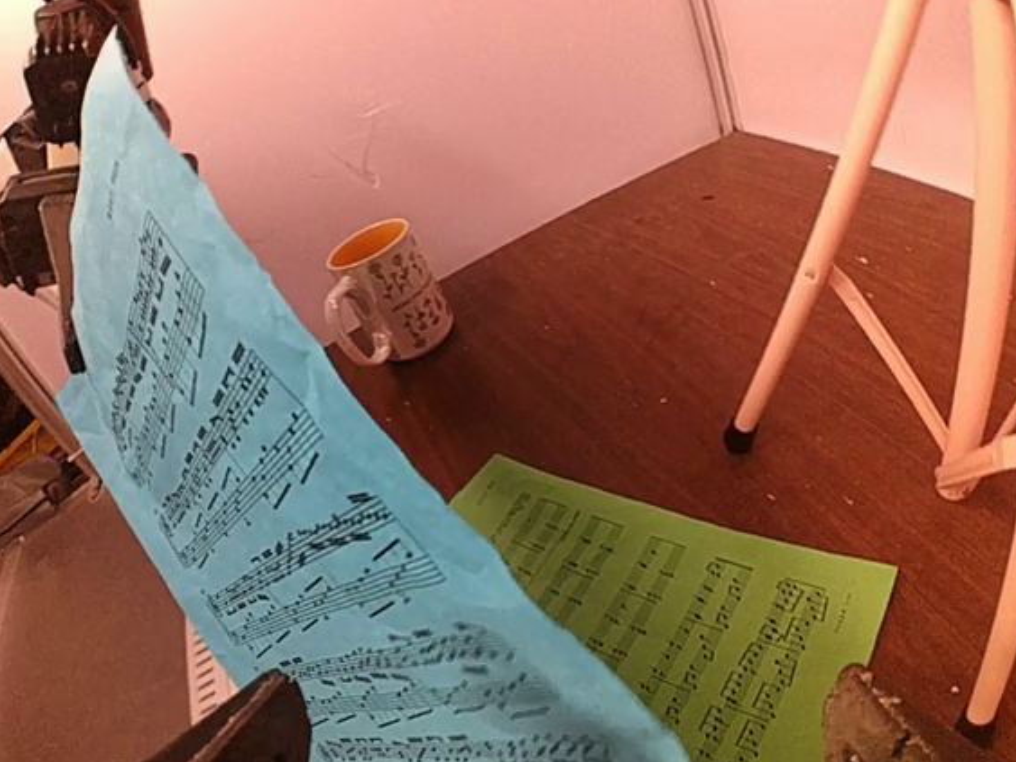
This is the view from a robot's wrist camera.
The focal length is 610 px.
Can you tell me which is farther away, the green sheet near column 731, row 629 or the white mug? the white mug
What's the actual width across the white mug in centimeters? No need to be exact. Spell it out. eleven centimetres
